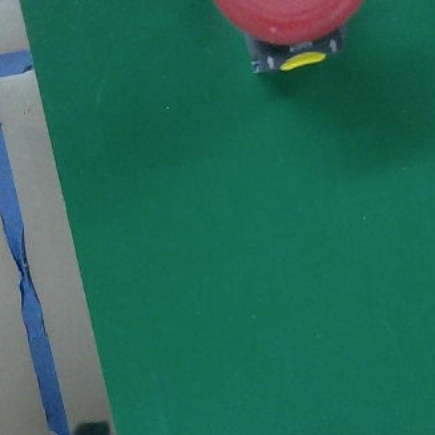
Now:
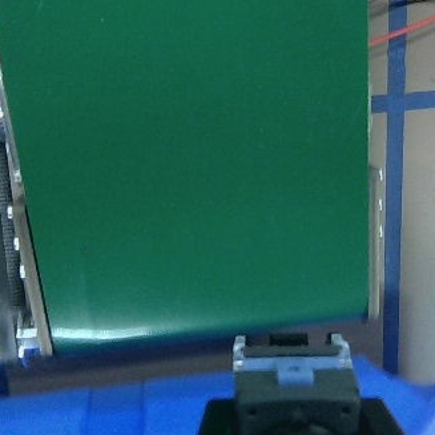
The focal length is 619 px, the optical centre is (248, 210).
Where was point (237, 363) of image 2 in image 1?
out of view
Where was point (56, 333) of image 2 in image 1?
out of view
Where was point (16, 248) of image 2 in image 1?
out of view
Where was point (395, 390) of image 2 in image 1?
out of view
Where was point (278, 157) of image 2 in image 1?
out of view
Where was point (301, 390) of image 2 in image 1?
out of view
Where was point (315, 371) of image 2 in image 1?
out of view
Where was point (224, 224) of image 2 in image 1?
out of view
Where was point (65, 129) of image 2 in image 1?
out of view
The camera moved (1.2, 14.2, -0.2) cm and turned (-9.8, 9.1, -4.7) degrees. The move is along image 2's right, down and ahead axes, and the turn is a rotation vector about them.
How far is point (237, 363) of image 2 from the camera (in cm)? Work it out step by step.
Match in image 1: out of view, so can't triangulate
Depth ≈ 16.1 cm
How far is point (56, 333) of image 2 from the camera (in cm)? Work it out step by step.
Match in image 1: out of view, so can't triangulate
Depth ≈ 27.8 cm
